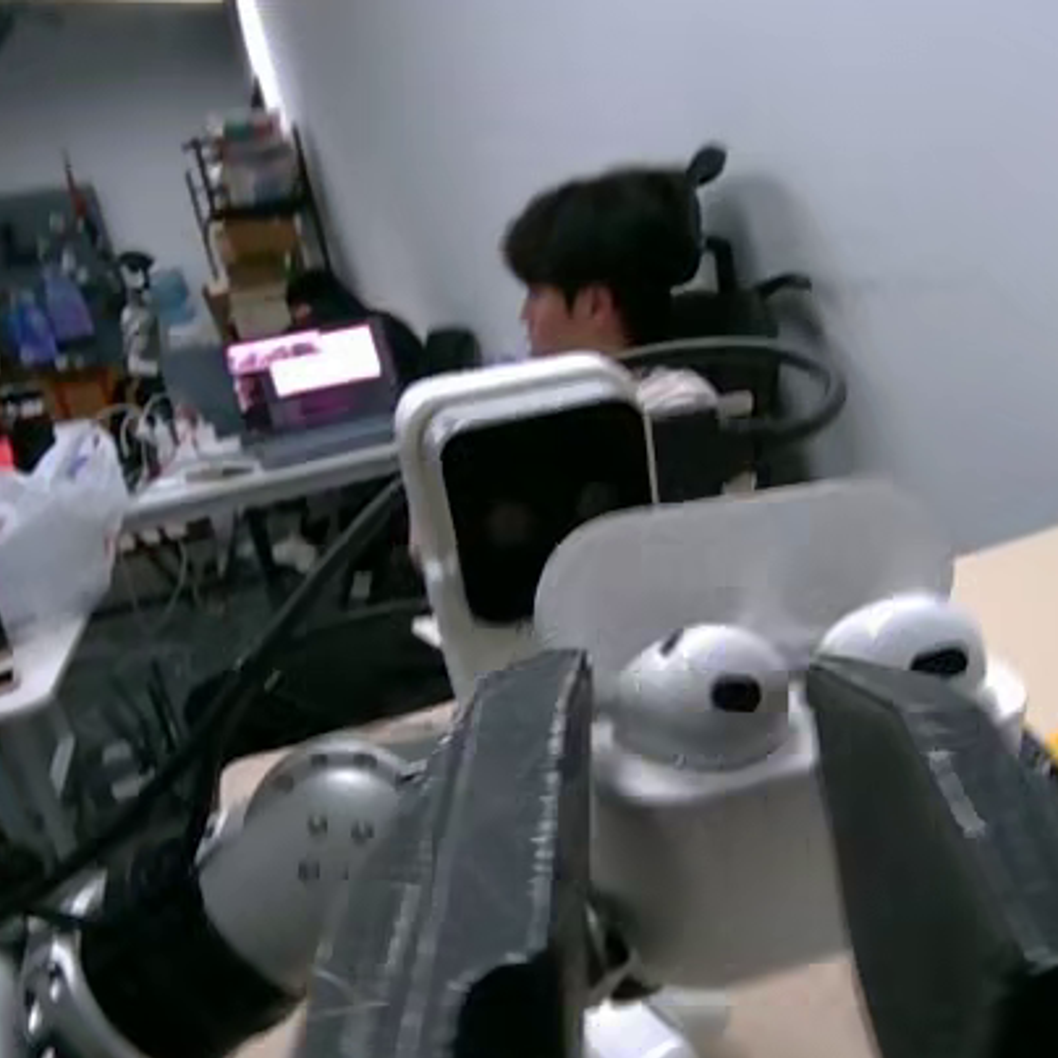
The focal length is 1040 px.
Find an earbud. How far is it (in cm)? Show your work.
Pixel: (912, 629)
Edge pixels: (847, 615), (983, 652)
Apparent size = √((983 − 847)² + (652 − 615)²) = 141 px
Physical size ≈ 1.6 cm
Distance from the camera = focal length × physical size ÷ apparent size = 1040 × 1.6 ÷ 141 = 11.8 cm
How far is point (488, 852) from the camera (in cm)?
6.5
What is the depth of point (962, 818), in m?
0.069
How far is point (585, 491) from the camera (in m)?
0.195
